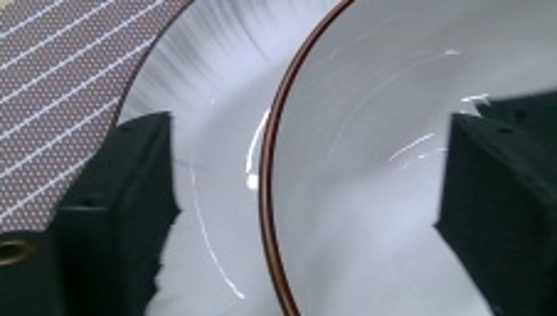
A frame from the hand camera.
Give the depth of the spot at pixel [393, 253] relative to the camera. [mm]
166 mm
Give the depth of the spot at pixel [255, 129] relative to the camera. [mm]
177 mm
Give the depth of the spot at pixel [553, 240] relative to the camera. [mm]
67 mm
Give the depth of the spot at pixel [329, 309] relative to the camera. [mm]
159 mm
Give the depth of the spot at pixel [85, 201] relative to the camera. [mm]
80 mm
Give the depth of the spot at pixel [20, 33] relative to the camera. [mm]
199 mm
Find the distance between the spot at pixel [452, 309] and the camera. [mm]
160 mm
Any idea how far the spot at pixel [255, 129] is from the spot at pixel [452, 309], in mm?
81 mm
